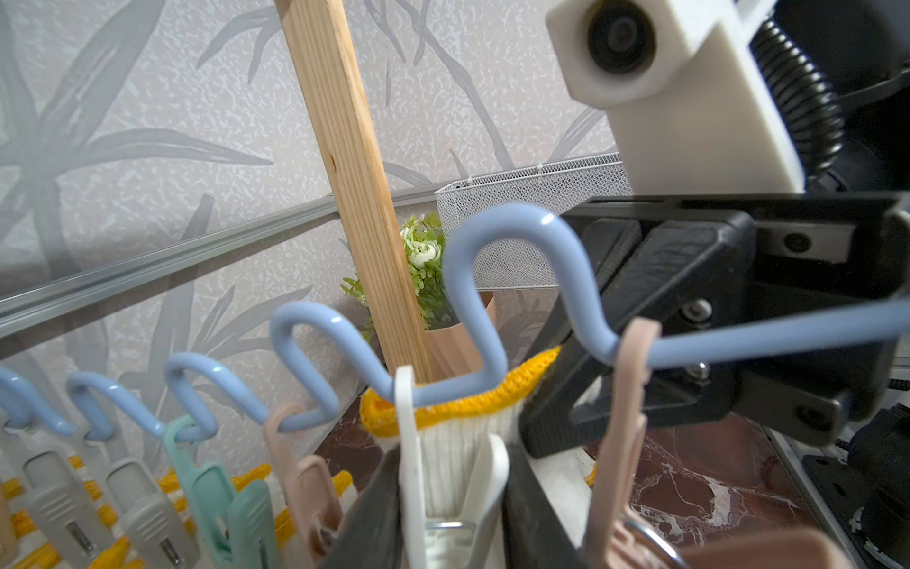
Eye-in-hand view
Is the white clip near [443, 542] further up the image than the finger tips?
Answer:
No.
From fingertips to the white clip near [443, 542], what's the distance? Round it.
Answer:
2 cm.
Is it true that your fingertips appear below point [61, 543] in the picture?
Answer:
No.
